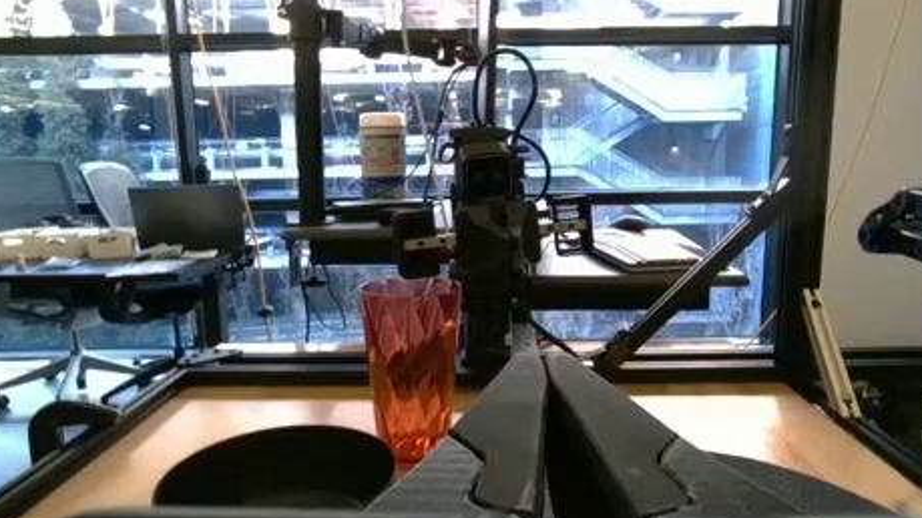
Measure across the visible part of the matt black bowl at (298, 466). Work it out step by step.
Physical size ≈ 15.4 cm
Edge pixels: (175, 466), (394, 466)
Size in pixels = 394 - 175 = 219 px
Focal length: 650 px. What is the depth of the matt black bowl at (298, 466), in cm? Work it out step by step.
Depth = focal length · physical size / size in pixels = 650 · 15.4 / 219 = 45.7 cm
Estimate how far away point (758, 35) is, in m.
3.188
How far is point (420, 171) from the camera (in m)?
1.509
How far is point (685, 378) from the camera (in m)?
0.765
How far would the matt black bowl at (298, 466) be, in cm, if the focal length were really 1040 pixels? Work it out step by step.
Depth = focal length · physical size / size in pixels = 1040 · 15.4 / 219 = 73.1 cm
